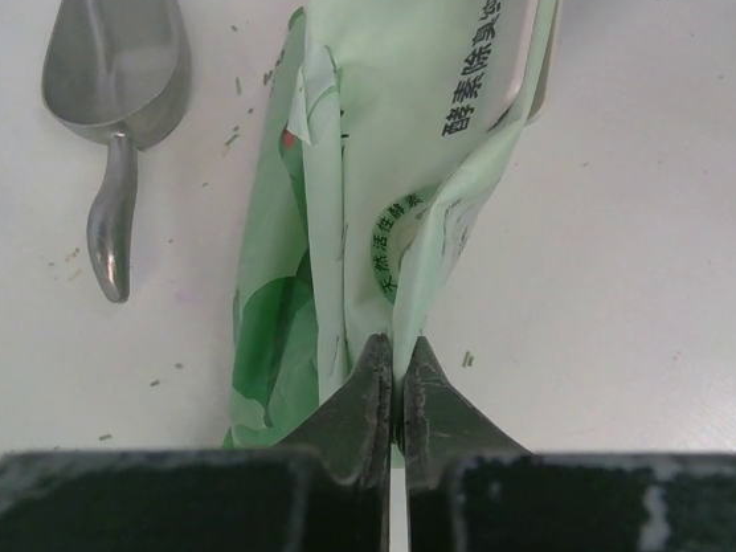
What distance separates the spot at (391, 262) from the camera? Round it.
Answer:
Around 0.16 metres.
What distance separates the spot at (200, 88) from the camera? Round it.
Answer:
Around 0.35 metres.
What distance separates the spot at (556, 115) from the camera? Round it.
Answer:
Around 0.30 metres.
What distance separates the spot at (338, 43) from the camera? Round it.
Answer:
Around 0.21 metres.
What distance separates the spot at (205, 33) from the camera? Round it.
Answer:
Around 0.37 metres.
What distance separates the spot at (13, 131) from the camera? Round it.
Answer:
Around 0.37 metres.
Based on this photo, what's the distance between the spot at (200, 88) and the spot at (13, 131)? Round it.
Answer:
About 0.13 metres.
